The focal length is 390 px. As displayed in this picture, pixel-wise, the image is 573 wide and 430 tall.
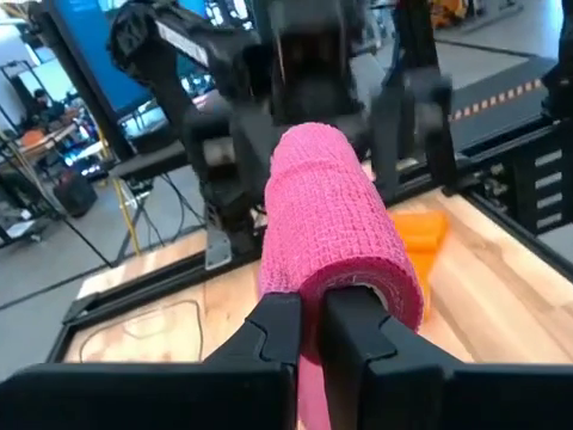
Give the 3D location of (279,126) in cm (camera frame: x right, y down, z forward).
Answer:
(-0.5, -6.2, 27.2)

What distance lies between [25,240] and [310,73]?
4851 millimetres

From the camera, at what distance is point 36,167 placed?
3.957 meters

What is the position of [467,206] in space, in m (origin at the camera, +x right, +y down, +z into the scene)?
(0.283, -0.014, 0.614)

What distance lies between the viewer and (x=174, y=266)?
75.1 cm

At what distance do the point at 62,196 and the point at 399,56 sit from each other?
163.06 inches

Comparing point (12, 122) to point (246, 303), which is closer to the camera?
point (246, 303)

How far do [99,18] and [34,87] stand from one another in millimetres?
4414

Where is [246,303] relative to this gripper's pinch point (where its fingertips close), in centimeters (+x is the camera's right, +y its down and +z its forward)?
(-7.0, 12.0, 49.6)

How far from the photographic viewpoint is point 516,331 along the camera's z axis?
0.413 meters

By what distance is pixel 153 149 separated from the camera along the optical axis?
1.071m

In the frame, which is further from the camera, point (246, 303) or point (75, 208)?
point (75, 208)

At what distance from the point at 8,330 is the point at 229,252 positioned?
284.4cm

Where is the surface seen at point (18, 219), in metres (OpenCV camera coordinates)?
(-2.999, 0.047, 4.194)

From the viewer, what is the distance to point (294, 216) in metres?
0.108

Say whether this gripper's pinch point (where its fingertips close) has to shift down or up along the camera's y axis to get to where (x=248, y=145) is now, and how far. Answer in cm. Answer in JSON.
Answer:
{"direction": "up", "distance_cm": 6.7}

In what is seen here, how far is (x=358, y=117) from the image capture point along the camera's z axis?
274 mm

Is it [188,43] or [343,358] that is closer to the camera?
[343,358]

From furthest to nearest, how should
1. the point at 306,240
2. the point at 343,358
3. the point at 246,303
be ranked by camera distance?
the point at 246,303 → the point at 306,240 → the point at 343,358

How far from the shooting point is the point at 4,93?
13.888 feet

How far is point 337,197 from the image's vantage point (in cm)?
11.1

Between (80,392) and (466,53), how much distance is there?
4.607 m

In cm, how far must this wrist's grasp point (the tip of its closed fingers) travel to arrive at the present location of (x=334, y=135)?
6.6

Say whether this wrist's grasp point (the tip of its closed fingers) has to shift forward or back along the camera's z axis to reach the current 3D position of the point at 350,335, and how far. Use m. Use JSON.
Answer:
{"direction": "back", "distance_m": 0.042}

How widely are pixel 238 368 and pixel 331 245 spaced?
0.197 ft

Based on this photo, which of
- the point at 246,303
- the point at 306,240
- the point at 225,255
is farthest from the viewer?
the point at 225,255

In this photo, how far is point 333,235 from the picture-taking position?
95 millimetres
